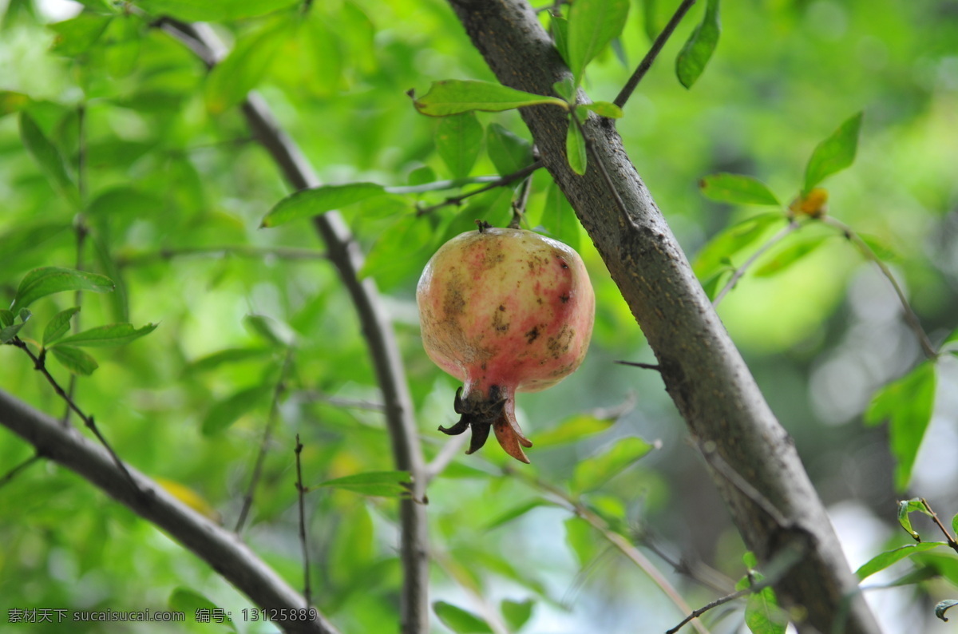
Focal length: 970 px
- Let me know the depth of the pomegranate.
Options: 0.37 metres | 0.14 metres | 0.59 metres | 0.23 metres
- 0.37 metres
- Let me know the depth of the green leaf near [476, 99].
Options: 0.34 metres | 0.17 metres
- 0.34 metres
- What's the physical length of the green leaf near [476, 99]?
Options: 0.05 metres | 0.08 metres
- 0.05 metres
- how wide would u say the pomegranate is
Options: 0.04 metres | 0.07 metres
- 0.07 metres
